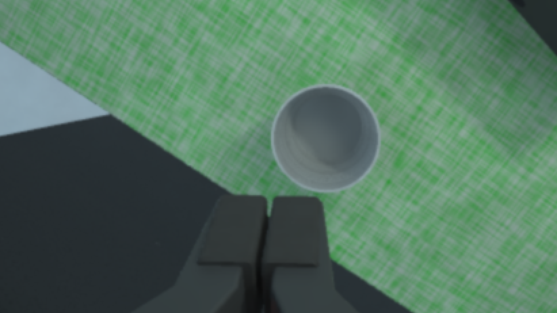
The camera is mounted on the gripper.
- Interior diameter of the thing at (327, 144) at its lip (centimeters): 8.6
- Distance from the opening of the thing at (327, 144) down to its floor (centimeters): 7.2
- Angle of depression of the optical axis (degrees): 75
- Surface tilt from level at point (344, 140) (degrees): 0
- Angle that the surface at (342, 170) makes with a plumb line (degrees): 10
